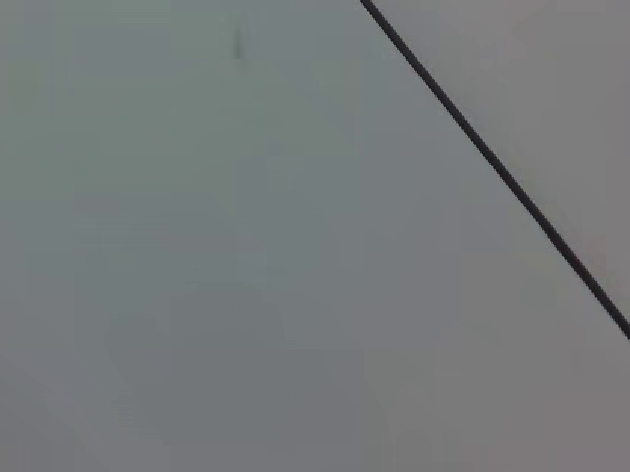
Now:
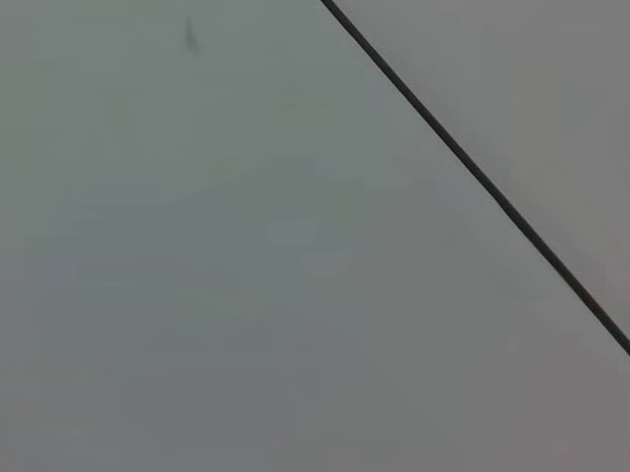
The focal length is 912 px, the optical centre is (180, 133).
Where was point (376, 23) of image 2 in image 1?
[426, 40]
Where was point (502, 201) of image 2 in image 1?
[546, 227]
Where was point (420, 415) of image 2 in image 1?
[454, 436]
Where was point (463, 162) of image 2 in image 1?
[508, 185]
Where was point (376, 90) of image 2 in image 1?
[423, 107]
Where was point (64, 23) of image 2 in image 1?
[111, 25]
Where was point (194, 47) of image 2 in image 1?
[240, 55]
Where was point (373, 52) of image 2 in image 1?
[422, 69]
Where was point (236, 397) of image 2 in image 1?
[268, 407]
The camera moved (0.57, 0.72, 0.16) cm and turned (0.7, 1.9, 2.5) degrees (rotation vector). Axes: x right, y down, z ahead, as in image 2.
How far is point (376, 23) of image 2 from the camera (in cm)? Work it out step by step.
Same point in image 1: (426, 40)
Lens distortion: small
Corrected for the turn = (426, 40) rotated by (-0.7, -1.9, -2.5) degrees = (390, 42)
Parallax in y = 42 − 23 = 19 px
Pixels from centre = 42 − 133 = -91 px
Depth = (focal length × move down − pixels from centre × move ahead) / parallax = (912 × 0.72 − (-91) × 0.16) / 19 = (656.64 − (-14.56)) / 19 = 671.2 / 19 = 35.3 cm
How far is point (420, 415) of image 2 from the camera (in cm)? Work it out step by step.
Same point in image 1: (454, 436)
Lens distortion: small
Corrected for the turn = (454, 436) rotated by (-0.7, -1.9, -2.5) degrees = (435, 434)
Parallax in y = 434 − 415 = 19 px
Pixels from centre = 434 − 133 = 301 px
Depth = (focal length × move down − pixels from centre × move ahead) / parallax = (912 × 0.72 − 301 × 0.16) / 19 = (656.64 − 48.16) / 19 = 608.48 / 19 = 32.0 cm
